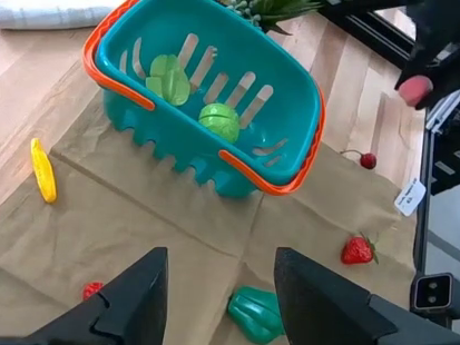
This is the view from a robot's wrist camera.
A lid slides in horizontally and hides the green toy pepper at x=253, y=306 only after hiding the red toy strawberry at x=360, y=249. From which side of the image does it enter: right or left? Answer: right
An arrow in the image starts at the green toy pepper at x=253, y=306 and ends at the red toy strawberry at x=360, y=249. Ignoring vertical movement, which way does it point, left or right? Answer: right
